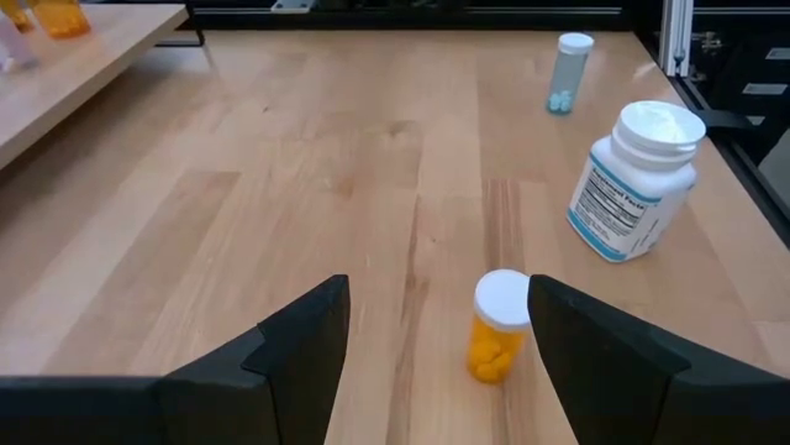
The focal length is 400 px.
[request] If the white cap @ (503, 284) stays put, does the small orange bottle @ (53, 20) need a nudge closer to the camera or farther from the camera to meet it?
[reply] closer
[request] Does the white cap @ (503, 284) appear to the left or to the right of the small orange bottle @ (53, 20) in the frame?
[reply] right
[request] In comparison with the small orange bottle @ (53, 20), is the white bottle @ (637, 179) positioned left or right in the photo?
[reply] right
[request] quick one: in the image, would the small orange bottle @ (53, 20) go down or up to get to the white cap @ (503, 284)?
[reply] down
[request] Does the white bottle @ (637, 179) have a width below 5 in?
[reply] yep
